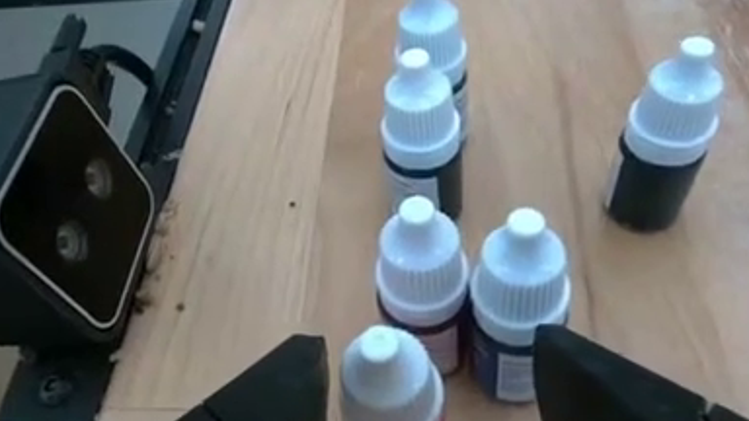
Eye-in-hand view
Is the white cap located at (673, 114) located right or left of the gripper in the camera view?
right

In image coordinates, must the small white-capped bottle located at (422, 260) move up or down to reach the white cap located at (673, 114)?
up

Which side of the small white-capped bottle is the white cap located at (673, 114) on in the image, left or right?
right

